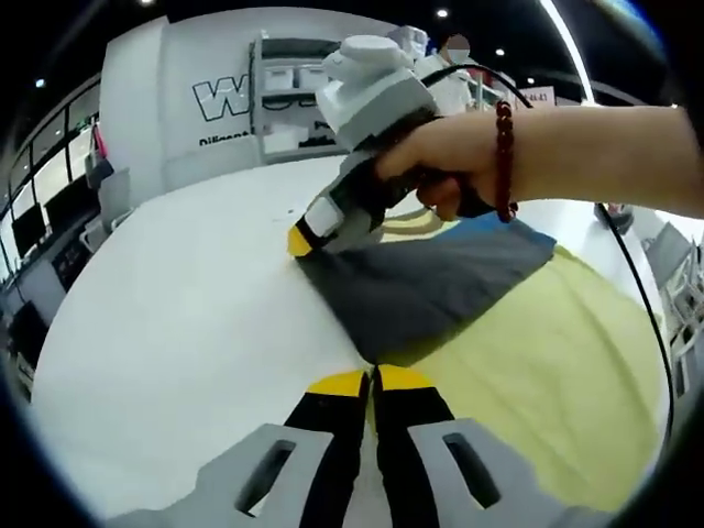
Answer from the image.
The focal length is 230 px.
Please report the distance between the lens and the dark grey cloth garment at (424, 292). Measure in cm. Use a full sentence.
In this image, the depth of the dark grey cloth garment at (424, 292) is roughly 18.4 cm.

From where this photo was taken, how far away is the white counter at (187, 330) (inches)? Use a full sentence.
The camera sees the white counter at (187, 330) at a depth of 5.9 in.

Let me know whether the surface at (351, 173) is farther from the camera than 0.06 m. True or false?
true

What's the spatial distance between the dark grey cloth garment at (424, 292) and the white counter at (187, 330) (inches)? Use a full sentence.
The estimated distance from the white counter at (187, 330) to the dark grey cloth garment at (424, 292) is 7.9 in.

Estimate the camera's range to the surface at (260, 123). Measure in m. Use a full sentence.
The surface at (260, 123) has a depth from the camera of 1.528 m.

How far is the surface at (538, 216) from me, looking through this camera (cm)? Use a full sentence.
The range from the camera to the surface at (538, 216) is 38.1 cm.

